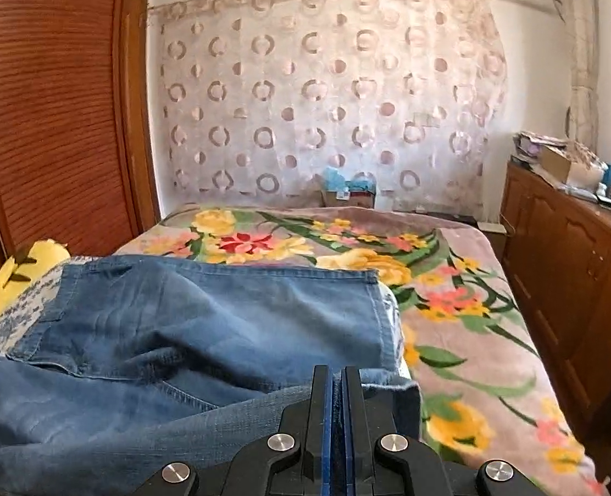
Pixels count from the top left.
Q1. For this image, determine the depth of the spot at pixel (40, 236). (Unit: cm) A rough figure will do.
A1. Around 97 centimetres

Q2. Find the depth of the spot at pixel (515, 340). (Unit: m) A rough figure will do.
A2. Around 0.70 metres

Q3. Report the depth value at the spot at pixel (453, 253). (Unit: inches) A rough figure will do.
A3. Around 46 inches

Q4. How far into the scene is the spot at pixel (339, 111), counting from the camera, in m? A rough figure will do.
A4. Around 2.17 metres

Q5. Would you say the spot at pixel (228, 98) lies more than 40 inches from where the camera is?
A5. Yes

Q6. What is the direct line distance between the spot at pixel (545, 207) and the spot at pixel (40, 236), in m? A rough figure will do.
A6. Around 2.22 metres

